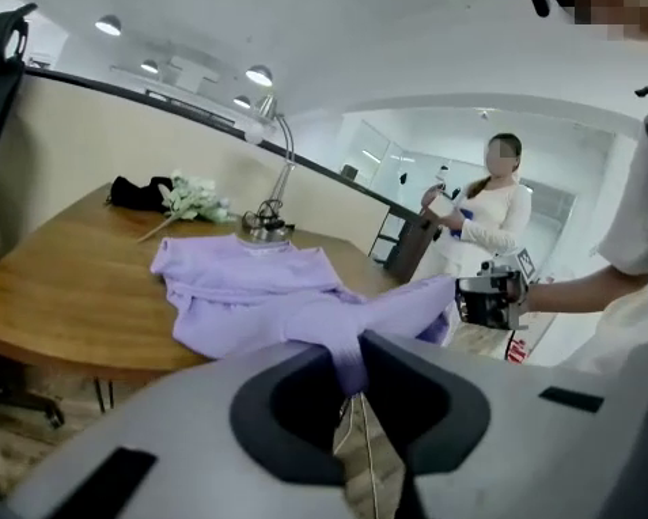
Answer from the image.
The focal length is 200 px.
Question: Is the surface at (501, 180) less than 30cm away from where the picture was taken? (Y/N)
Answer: N

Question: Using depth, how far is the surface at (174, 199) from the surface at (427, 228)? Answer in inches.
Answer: roughly 61.9in

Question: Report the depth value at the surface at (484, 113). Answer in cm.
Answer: Roughly 221.9cm from the viewpoint.

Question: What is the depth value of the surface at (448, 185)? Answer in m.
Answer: That's 3.053m.

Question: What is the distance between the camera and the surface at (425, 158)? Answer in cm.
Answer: That's 346.2cm.

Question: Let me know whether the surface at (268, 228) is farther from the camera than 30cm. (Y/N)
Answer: Y

